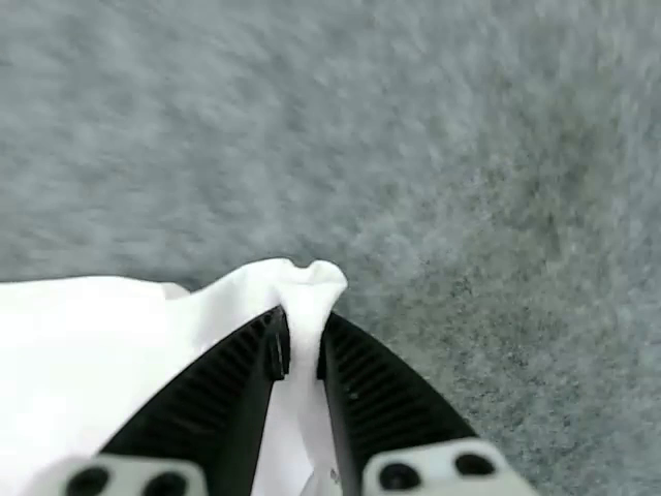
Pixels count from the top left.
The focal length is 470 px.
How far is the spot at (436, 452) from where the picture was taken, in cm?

7.5 cm.

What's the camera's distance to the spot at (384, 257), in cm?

13.8 cm.

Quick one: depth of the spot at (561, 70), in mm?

131 mm.

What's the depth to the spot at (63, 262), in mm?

126 mm.

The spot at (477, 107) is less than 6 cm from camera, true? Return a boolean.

False

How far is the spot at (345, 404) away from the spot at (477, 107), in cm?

8.8 cm.

